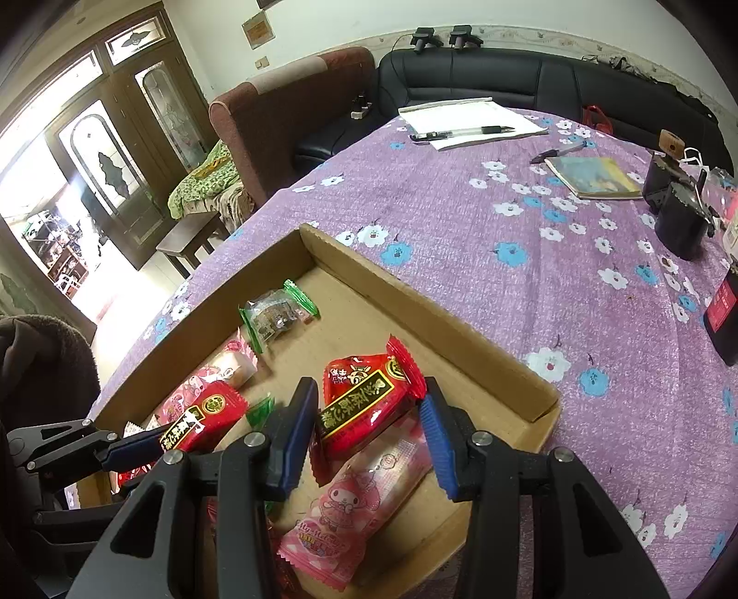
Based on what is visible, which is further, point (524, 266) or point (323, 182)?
point (323, 182)

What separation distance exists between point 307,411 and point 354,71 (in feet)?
5.490

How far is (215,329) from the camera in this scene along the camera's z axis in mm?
196

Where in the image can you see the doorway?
[92,184]

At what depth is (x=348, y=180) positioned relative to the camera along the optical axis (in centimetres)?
29.6

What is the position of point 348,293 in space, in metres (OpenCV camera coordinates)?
(-0.013, -0.012, 0.200)

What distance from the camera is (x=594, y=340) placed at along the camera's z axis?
0.131m

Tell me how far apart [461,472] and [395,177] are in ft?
0.941

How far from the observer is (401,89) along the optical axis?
107.5cm

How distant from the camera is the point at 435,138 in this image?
0.328m

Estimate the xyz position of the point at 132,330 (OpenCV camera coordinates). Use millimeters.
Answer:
(-1791, 156, 1612)

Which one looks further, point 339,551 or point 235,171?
point 235,171

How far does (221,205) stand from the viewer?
1417 millimetres

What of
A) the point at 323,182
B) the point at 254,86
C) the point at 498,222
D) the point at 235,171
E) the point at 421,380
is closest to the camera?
the point at 421,380

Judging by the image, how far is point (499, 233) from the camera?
200mm

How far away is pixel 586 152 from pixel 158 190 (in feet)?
10.545

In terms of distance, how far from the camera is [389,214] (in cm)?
24.2

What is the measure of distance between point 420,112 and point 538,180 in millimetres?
265
